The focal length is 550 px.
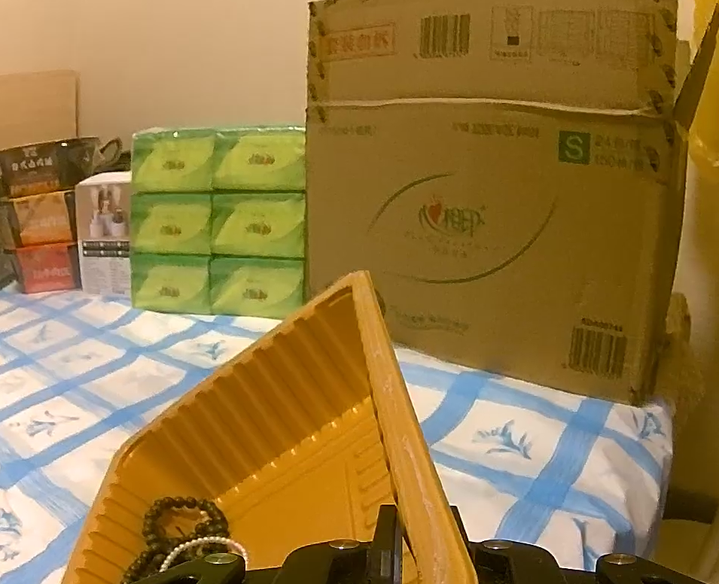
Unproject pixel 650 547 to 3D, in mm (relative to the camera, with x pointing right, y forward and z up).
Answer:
(226, 364, -194)

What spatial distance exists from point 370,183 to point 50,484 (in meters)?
0.423

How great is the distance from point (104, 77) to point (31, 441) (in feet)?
5.525

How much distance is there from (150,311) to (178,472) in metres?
0.443

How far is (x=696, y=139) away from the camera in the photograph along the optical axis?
667 mm

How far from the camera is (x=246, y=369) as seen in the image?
1.119 feet

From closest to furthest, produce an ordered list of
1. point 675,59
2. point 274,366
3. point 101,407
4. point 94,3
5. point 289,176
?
1. point 274,366
2. point 675,59
3. point 101,407
4. point 289,176
5. point 94,3

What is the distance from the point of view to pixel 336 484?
269mm

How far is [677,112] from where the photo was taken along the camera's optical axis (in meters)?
0.409

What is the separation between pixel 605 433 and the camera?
0.428 meters

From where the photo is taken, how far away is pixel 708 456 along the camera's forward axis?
0.894 m

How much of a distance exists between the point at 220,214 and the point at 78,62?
5.236 feet

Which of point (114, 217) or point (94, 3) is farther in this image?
point (94, 3)

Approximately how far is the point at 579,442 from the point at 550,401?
0.229 ft

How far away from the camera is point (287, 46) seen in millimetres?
1285

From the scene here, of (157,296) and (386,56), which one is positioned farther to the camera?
(157,296)

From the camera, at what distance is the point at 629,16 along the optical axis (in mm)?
401

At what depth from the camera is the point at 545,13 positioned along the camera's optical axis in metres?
0.443

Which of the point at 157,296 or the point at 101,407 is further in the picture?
the point at 157,296

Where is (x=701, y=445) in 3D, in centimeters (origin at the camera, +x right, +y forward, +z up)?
(64.9, 90.1, -27.5)

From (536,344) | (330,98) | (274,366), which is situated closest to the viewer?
(274,366)

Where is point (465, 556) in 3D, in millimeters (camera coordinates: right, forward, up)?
(19, 94, -48)

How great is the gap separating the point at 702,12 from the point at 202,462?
0.799m
